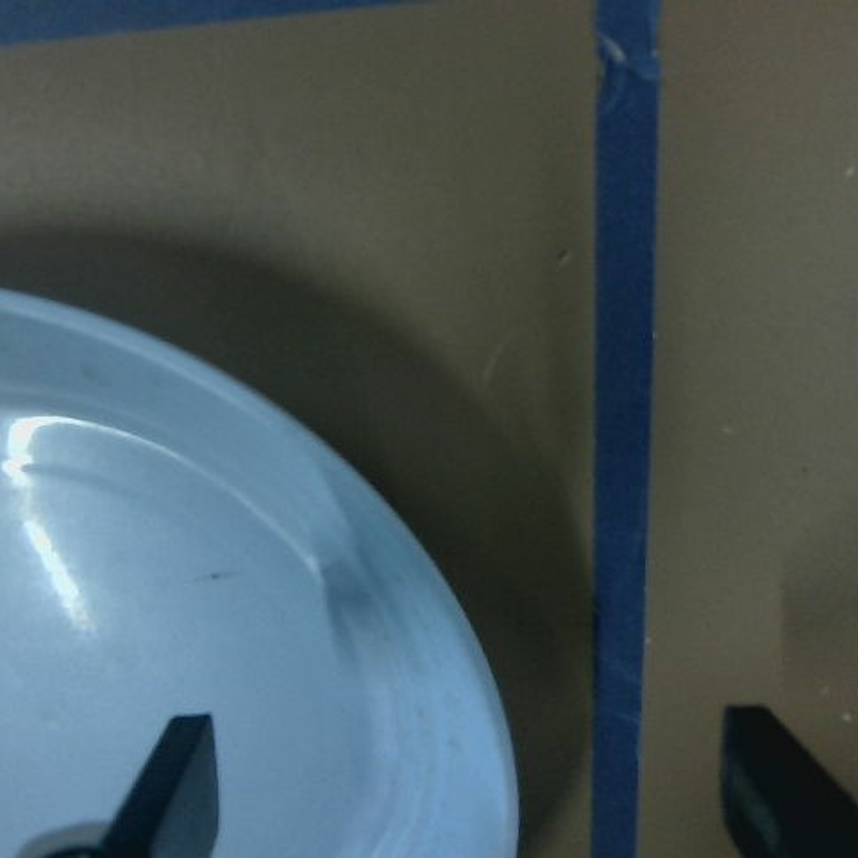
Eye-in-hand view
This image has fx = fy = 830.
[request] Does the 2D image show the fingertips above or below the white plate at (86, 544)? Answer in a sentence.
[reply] In the 2D image, the fingertips are below the white plate at (86, 544).
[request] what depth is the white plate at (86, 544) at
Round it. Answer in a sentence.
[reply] In camera coordinates, the white plate has a depth of 16 cm.
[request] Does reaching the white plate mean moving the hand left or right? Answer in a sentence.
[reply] Horizontally, the white plate is offset from the gripper to the left.
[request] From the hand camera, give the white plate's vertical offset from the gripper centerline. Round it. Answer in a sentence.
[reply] To line the gripper up with the white plate in its own frame, it must move 4 cm up.
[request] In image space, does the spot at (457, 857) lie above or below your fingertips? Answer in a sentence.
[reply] In the image, the spot at (457, 857) is below the fingertips.
